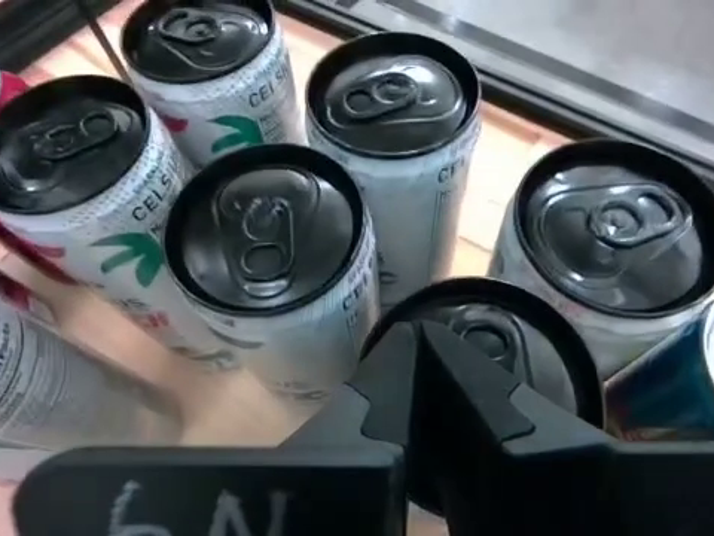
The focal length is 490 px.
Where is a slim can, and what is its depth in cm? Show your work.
Location: (268, 233)
Edges: (209, 323), (364, 207)
Size in the image = √((364 - 209)² + (323 - 207)²) = 194 px
True size ≈ 5.0 cm
Depth = focal length × true size / size in the image = 490 × 5.0 / 194 = 12.6 cm
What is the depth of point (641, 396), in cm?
16.0
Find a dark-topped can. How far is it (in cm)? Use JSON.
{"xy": [79, 168], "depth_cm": 14.1}
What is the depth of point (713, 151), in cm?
147.0
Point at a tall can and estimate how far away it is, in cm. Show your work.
Location: (615, 240)
Edges: (531, 168), (693, 317)
Size in the image = √((693 - 531)² + (317 - 168)²) = 220 px
True size ≈ 5.5 cm
Depth = focal length × true size / size in the image = 490 × 5.5 / 220 = 12.2 cm
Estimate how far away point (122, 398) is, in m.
0.197
